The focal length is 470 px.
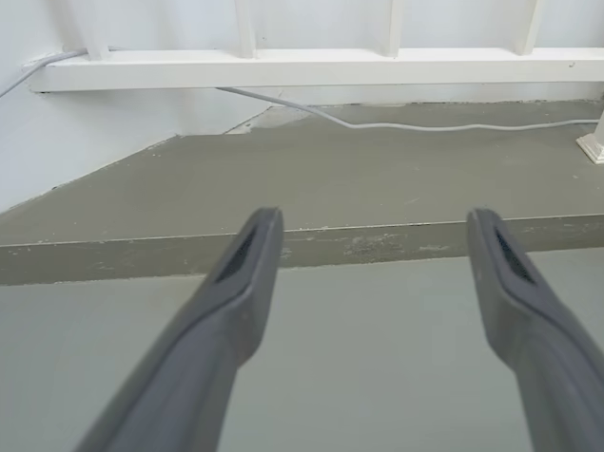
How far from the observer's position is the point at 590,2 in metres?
0.771

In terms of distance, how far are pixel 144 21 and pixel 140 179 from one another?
23.1 cm

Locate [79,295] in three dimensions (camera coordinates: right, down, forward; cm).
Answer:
(-29.7, 9.3, 66.5)

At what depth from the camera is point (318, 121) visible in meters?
0.843

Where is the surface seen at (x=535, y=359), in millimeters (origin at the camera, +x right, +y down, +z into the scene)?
(35, 20, 68)

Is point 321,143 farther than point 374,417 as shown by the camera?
Yes

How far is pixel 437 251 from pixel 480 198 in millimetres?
102

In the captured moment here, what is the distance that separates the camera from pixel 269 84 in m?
0.620

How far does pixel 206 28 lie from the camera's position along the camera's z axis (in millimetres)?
748

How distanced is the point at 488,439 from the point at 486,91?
2.095ft

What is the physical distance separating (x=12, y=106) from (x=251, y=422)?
484mm

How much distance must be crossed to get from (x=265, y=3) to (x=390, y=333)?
581mm

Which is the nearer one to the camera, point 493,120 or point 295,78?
point 295,78

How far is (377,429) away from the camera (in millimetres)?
507

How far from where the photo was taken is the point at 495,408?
0.511 m

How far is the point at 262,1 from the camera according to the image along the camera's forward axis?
2.555 ft

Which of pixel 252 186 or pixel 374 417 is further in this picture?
pixel 252 186

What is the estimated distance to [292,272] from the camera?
67.0 cm

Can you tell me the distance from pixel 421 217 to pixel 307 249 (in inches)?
6.51

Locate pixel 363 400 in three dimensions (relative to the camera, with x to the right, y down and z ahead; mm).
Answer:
(71, 197, 533)

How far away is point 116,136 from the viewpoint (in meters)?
0.742
